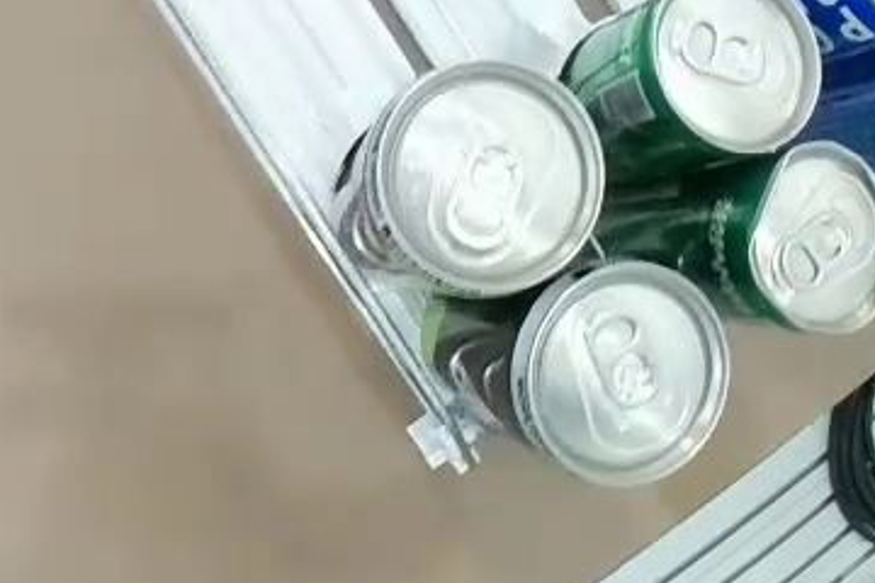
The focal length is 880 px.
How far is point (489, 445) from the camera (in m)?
0.359
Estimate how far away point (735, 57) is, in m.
0.210
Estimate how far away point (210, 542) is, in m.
0.340
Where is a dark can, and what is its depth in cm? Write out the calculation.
Position in the image: (791, 239)
Endpoints: (747, 163), (747, 317)
Span in the image = 317 − 163 = 154 px
Actual span ≈ 4.2 cm
Depth = focal length × actual span / span in the image = 880 × 4.2 / 154 = 24.0 cm
